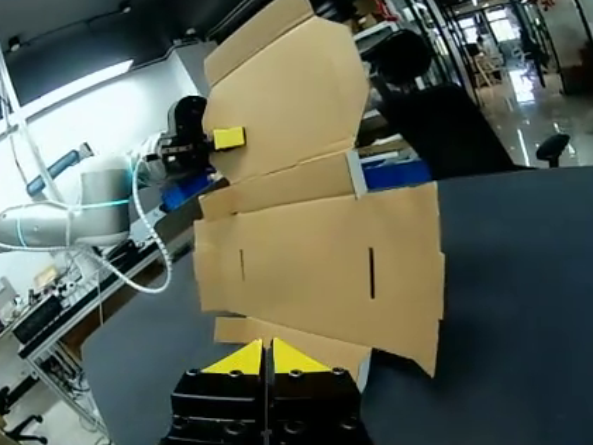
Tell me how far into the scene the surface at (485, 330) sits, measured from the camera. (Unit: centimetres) 22.9 cm.
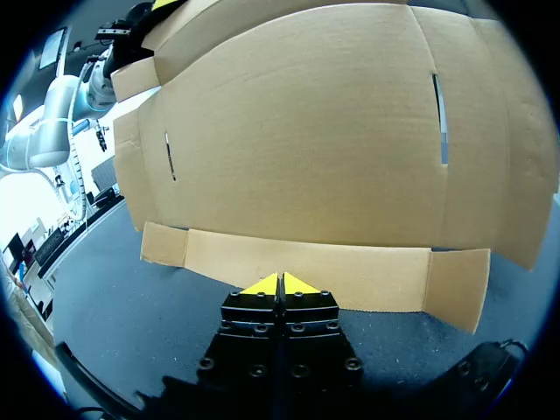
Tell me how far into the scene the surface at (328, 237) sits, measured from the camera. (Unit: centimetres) 11.0 cm.
